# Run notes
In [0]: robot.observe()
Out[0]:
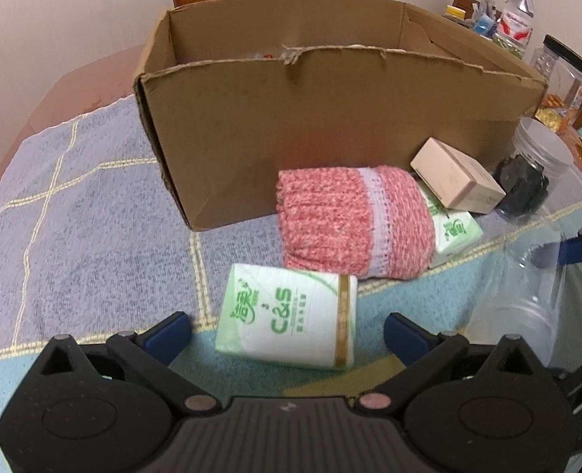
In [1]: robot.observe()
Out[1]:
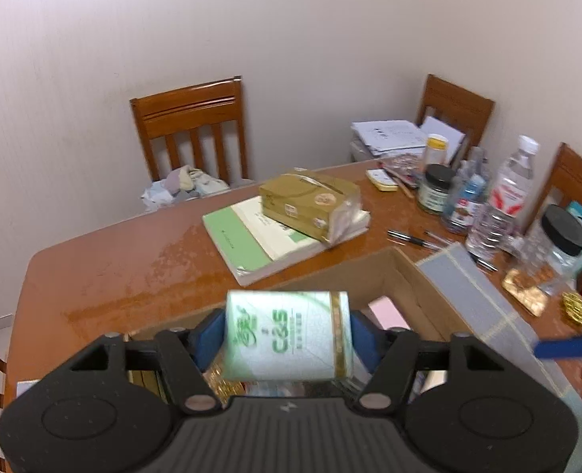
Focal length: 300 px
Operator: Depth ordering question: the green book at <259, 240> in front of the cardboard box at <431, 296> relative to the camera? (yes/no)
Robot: No.
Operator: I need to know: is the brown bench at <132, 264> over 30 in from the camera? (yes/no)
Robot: No.
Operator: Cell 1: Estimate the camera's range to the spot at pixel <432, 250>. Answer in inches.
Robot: Around 18.0 in.
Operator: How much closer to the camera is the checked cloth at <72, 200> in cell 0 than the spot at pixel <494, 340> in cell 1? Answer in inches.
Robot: 4.8 in.
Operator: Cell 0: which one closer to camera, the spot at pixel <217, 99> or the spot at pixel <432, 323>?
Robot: The spot at pixel <217, 99>.
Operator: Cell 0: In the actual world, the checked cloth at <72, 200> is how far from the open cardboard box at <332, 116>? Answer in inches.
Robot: Around 8.4 in.
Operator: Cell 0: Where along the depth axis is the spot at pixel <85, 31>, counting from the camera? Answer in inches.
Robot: Around 27.8 in.
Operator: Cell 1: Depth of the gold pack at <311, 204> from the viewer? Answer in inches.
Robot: Around 16.2 in.
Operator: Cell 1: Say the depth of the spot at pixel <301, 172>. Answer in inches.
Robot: Around 18.3 in.
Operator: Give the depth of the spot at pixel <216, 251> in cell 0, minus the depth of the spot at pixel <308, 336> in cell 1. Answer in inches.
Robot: 1.7 in.
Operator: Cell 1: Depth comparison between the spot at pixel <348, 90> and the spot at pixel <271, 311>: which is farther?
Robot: The spot at pixel <348, 90>.
